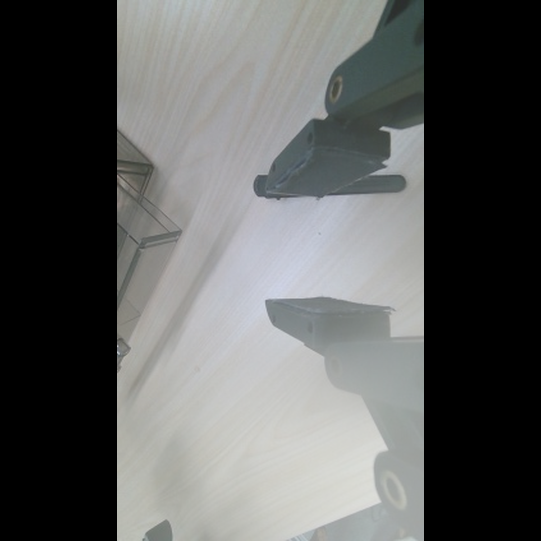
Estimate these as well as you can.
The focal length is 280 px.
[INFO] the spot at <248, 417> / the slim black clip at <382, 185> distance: 19.3 centimeters.
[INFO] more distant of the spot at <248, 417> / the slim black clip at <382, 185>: The spot at <248, 417>.
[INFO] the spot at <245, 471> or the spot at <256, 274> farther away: The spot at <245, 471>.
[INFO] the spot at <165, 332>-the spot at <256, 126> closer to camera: The spot at <256, 126>.
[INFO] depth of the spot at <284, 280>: 17.8 centimeters.
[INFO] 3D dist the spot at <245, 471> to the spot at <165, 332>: 13.7 centimeters.
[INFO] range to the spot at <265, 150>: 16.5 centimeters.
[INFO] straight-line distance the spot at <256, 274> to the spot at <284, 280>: 2.0 centimeters.
